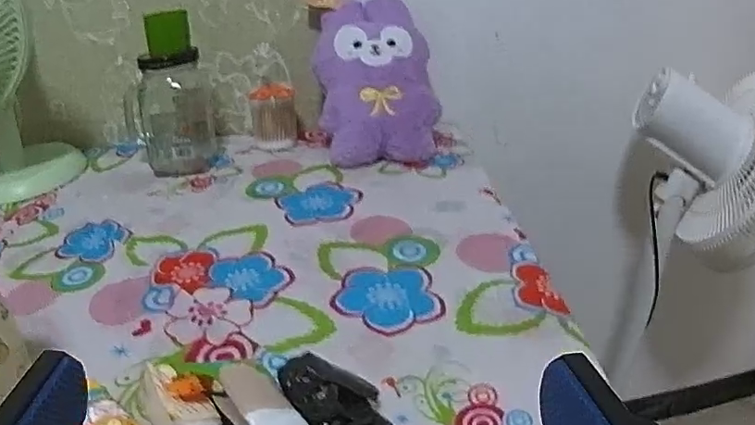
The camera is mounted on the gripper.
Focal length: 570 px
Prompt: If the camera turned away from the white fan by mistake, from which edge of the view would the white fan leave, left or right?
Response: right

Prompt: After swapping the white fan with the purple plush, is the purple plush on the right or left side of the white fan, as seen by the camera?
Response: right

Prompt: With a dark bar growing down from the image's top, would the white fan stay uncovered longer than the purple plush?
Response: yes

